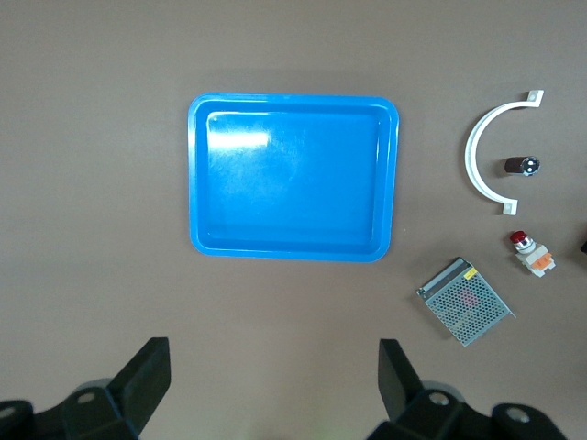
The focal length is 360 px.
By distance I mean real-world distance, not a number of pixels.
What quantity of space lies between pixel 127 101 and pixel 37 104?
15.8cm

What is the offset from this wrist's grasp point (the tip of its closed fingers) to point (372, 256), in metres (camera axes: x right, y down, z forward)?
(0.138, -0.009, 0.429)

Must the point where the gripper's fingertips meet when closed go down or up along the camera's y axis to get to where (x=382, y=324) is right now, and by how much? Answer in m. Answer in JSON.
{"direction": "down", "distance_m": 0.120}

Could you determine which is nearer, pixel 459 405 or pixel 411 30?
pixel 459 405

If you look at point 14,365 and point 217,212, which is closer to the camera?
point 217,212

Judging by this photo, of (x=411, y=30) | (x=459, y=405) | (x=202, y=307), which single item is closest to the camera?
(x=459, y=405)

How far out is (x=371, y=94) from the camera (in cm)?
57.6

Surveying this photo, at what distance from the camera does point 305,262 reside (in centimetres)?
63.0

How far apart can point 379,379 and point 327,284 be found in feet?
1.611

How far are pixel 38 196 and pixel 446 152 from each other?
71.1 cm

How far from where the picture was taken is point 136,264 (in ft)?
2.107

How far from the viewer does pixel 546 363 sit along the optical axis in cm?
64.7

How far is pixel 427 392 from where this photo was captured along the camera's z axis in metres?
0.109

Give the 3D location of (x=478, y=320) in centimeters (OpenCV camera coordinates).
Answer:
(31.0, 16.5, 60.3)

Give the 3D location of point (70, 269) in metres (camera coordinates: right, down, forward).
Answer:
(-0.416, 0.083, 0.648)

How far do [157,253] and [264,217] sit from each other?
0.206m

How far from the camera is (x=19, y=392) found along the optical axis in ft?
2.287

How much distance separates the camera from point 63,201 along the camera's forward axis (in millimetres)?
626

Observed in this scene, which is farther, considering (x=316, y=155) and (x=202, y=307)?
(x=202, y=307)

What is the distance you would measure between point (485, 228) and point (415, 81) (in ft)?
0.906

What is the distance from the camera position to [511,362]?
2.129ft

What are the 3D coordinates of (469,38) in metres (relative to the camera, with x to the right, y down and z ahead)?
(0.273, -0.293, 0.556)

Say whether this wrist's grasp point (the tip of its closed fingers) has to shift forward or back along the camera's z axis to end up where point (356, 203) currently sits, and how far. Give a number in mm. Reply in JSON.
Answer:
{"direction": "forward", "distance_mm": 443}

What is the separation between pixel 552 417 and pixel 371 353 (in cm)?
36.6

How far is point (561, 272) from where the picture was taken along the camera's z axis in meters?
0.616

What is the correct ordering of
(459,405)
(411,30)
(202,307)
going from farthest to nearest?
(202,307), (411,30), (459,405)

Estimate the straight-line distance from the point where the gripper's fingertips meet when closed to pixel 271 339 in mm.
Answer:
518
